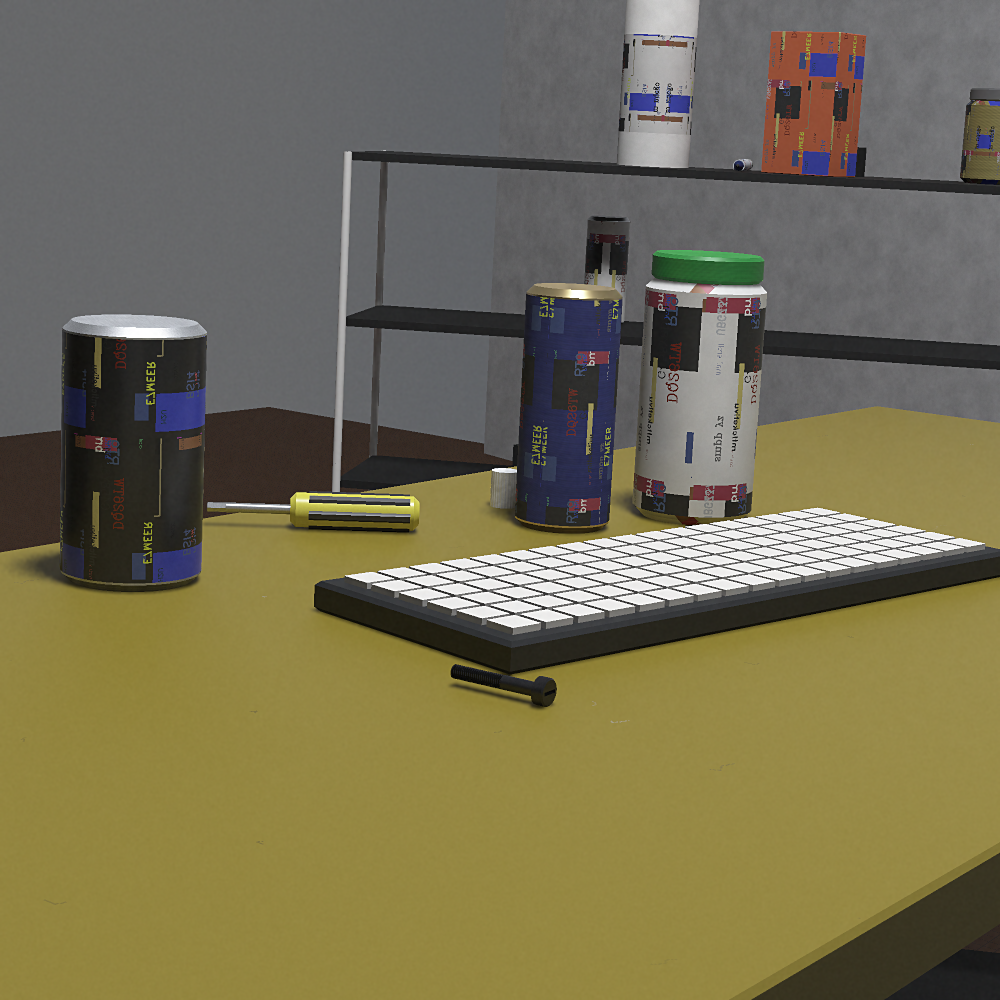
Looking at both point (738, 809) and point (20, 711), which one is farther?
point (20, 711)

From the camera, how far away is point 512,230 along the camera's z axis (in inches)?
251.07

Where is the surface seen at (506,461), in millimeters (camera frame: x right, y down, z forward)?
(20, -121, 6446)

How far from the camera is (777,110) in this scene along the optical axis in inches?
95.37

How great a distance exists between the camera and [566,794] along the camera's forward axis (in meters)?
0.688

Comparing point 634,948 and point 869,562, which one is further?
point 869,562

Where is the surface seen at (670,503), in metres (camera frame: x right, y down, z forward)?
(0.097, 0.002, 1.164)

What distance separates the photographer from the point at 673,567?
97.3 cm

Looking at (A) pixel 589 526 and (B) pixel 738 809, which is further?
(A) pixel 589 526

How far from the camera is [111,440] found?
925 millimetres

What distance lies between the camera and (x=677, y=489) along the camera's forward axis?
1161 millimetres

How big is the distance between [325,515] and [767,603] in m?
0.270

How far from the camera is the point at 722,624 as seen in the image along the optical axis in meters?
0.918

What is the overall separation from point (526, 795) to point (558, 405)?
452 mm

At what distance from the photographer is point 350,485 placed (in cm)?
252.1

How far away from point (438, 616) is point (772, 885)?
0.282 m

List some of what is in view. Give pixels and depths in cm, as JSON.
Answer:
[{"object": "cap", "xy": [503, 488], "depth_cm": 118.9}, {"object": "can", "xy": [568, 407], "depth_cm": 111.0}]

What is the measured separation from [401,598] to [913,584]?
27.7cm
